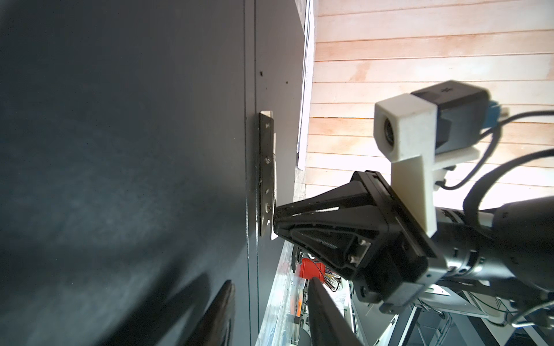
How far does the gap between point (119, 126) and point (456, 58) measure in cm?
93.7

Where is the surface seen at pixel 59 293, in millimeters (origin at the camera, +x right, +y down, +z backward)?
(-40, 20, -37)

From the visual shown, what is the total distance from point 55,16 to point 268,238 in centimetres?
19.5

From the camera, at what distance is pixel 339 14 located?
657mm

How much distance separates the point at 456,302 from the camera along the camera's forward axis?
2.514ft

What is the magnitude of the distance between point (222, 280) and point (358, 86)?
31.43 inches

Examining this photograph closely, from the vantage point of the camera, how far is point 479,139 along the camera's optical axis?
10.5 centimetres

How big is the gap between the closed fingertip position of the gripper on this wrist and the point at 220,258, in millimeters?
29

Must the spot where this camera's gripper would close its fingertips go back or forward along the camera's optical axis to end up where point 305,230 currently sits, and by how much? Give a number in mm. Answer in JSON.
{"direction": "forward", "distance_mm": 74}

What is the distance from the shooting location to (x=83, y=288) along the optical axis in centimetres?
4.1

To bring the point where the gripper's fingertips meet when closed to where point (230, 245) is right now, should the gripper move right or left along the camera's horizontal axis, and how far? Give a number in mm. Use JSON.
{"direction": "left", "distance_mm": 23}

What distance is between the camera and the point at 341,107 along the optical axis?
0.758 meters

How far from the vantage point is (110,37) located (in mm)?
41

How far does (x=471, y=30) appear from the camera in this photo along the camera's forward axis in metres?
0.602

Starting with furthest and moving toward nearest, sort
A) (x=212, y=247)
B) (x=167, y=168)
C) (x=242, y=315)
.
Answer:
(x=242, y=315)
(x=212, y=247)
(x=167, y=168)

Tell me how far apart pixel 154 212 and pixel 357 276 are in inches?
6.43

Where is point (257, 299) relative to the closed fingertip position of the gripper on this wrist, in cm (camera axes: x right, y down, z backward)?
(-1.2, 5.7, -9.1)

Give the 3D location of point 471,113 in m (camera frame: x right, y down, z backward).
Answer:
(0.100, -0.030, -0.096)

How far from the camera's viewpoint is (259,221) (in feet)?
0.537

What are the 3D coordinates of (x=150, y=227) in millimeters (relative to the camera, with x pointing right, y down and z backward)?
(-35, 13, -56)

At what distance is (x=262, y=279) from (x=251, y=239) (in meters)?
0.071

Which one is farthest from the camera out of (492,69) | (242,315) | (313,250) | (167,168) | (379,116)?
(492,69)

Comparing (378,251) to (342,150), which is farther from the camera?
(342,150)

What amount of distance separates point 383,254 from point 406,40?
0.782 meters

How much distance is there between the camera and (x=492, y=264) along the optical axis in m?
0.152

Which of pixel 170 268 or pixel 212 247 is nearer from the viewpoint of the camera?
pixel 170 268
